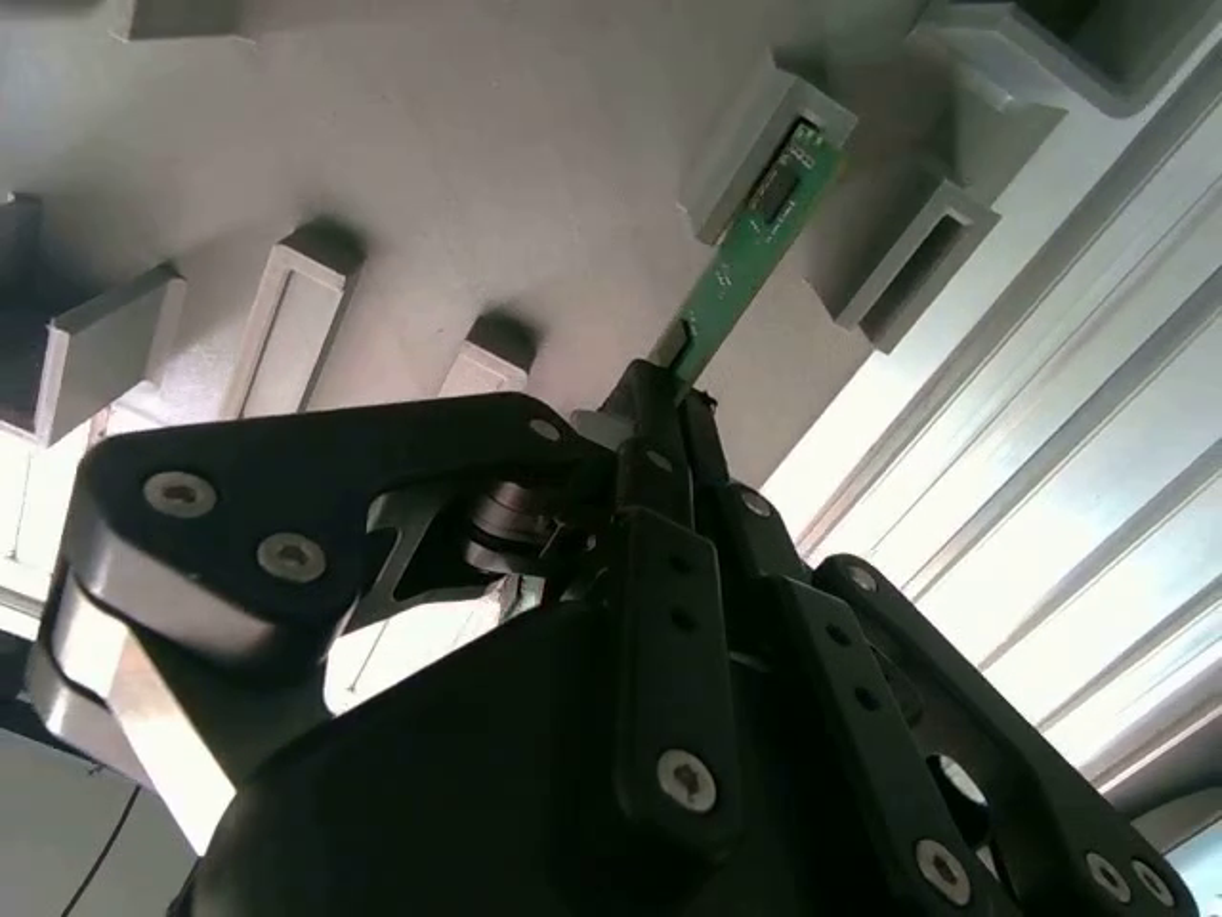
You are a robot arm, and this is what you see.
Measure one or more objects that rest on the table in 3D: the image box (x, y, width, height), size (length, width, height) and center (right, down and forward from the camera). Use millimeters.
1. gray rectangular slot holder: [680, 55, 177, 190]; [36, 17, 26]; [28, -64, 155] mm

